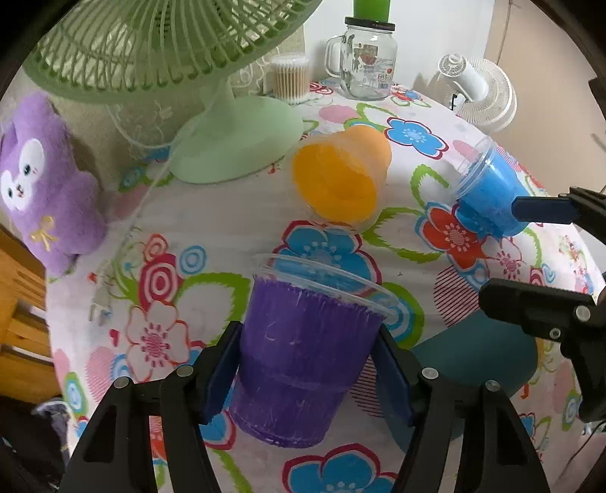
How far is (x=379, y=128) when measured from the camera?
0.825 ft

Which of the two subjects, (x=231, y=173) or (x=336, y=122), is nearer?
(x=231, y=173)

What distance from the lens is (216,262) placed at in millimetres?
177

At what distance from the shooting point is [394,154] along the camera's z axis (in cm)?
22.7

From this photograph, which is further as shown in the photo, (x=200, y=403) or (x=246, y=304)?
(x=246, y=304)

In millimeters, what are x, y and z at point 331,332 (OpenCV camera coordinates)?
(10, 25, 82)

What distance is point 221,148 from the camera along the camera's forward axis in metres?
0.214

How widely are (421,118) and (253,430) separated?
40.2 cm

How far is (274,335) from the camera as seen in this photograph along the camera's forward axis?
0.277 feet

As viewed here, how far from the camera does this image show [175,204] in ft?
0.684

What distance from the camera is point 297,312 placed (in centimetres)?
8.2

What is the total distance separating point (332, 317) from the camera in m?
0.082

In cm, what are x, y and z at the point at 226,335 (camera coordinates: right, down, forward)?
(-3.5, 3.2, 9.8)

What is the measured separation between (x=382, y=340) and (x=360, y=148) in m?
0.118

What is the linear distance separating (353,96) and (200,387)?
392mm

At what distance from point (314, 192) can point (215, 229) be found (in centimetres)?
9.1

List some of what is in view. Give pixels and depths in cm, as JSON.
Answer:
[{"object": "orange cup", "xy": [341, 182], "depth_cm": 17.0}, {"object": "purple plastic cup", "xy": [303, 352], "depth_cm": 8.1}]

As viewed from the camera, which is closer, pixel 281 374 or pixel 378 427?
pixel 281 374
